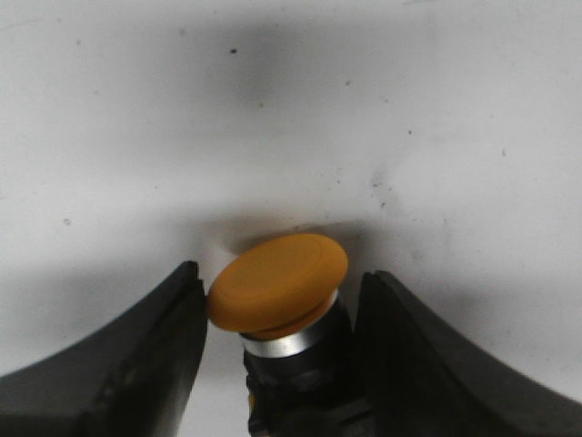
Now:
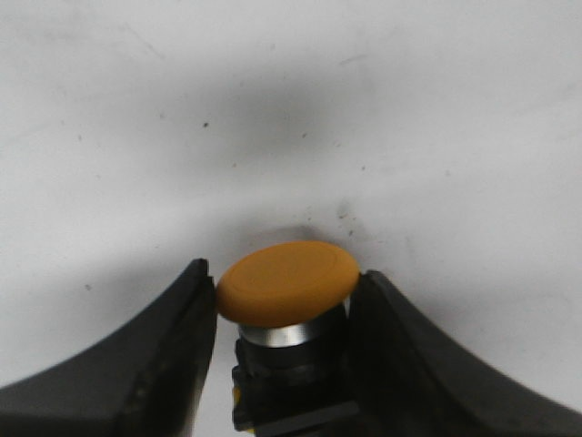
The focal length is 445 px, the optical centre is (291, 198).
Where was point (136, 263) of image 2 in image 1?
[131, 206]
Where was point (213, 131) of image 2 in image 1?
[240, 61]
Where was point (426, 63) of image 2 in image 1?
[505, 16]
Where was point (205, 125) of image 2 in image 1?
[233, 51]
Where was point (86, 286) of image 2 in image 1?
[69, 224]
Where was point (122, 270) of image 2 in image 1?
[113, 212]
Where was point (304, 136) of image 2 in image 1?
[347, 83]
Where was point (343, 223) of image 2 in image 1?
[376, 193]
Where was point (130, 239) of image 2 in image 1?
[127, 177]
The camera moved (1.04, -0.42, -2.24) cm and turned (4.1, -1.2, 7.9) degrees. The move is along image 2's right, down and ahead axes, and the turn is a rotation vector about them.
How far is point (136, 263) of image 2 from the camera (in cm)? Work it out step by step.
In image 1: (131, 206)
Lens distortion: small
Without the rotation = (131, 206) rotated by (-4.1, 1.2, -7.9) degrees = (145, 259)
Disparity in x = 145 − 136 = 9 px, too small to triangulate
Depth by eye ≈ 15.1 cm
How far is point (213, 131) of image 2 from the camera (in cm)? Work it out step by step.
In image 1: (240, 61)
Lens distortion: small
Without the rotation = (240, 61) rotated by (-4.1, 1.2, -7.9) degrees = (234, 103)
Disparity in y = 103 − 131 = -28 px
Pixels from centre = 103 − 198 = -95 px
Depth = (focal length × move down − pixels from centre × move ahead) / disparity = (445 × (-0.42) − (-95) × (-2.24)) / (-28) = (-186.9 − 212.8) / (-28) = -399.7 / (-28) = 14.3 cm
